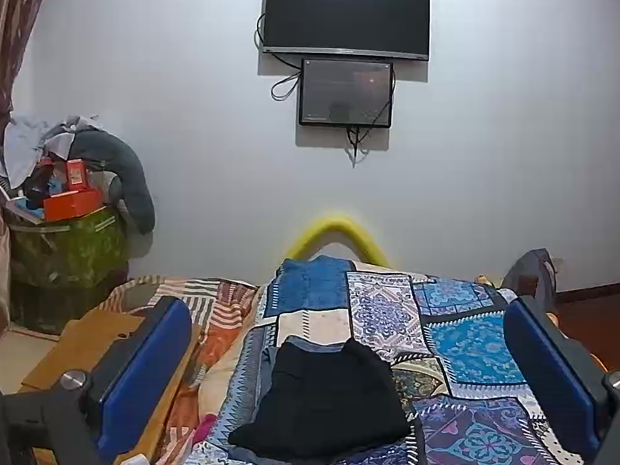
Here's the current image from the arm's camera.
How much distance separates the camera from the bed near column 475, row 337? I need it in cm. Reply in plain English. Answer: It's roughly 75.7 cm from the lens.
How much distance separates the camera from the dark television? I need it in cm. Reply in plain English. Answer: It's roughly 150.0 cm from the lens.
How much distance separates the camera from the smaller dark screen? I need it in cm. Reply in plain English. Answer: It's roughly 157.6 cm from the lens.
How much distance separates the camera from the pants? I need it in cm. Reply in plain English. Answer: It's roughly 51.1 cm from the lens.
I'd like to know the width of the smaller dark screen. I need it in cm. Reply in plain English. Answer: About 38.5 cm, judging by the image.
If you measured straight from the pants near column 325, row 405 to the bed with a ruler, what would you get? I need it in cm. Reply in plain English. Answer: Roughly 40.1 cm in a straight line.
